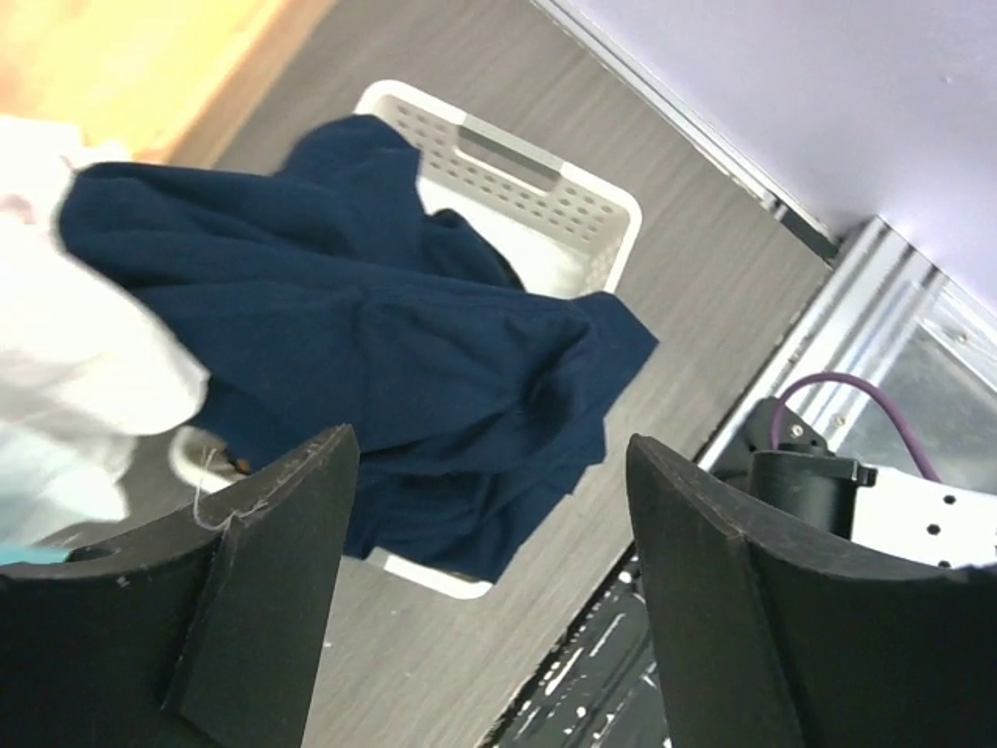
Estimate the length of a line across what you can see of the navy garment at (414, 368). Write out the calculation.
Physical size ≈ 27.7 cm
Opposite edges: (175, 168), (563, 493)
Size in pixels = sqrt((563 - 175)^2 + (493 - 168)^2) = 506 px
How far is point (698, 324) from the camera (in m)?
0.52
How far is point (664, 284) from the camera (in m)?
0.52
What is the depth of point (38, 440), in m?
0.18
